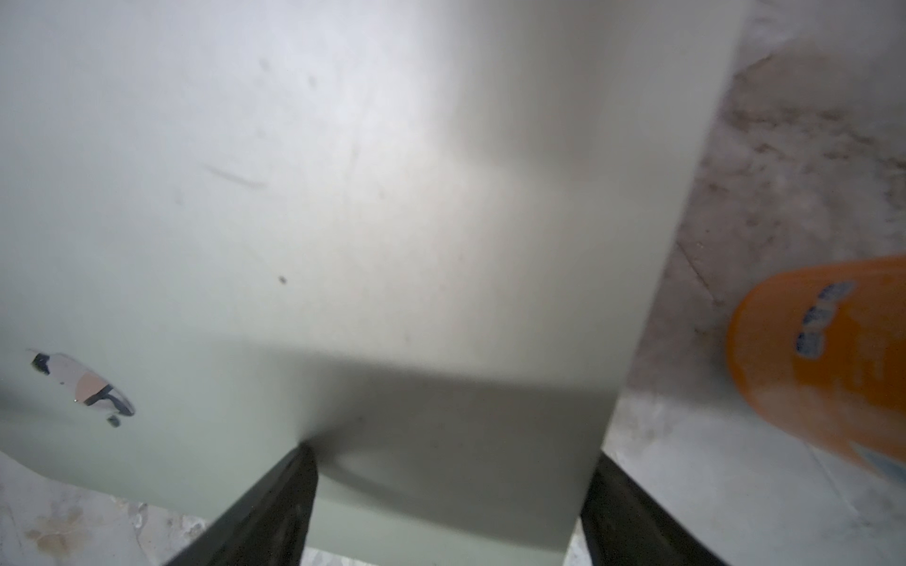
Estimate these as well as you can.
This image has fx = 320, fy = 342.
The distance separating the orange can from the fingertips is 117 millimetres.
